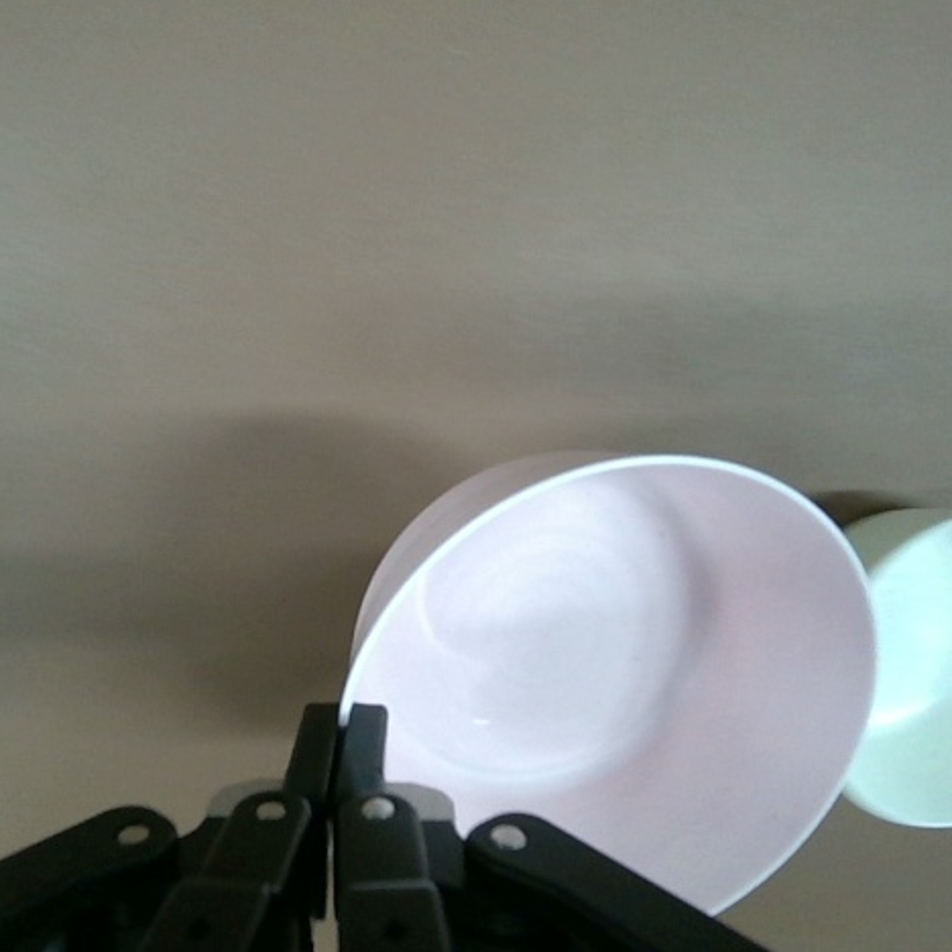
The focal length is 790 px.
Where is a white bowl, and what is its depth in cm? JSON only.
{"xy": [615, 647], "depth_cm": 20.3}
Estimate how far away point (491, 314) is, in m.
0.26
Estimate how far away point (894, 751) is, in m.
0.27
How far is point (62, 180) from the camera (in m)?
0.23
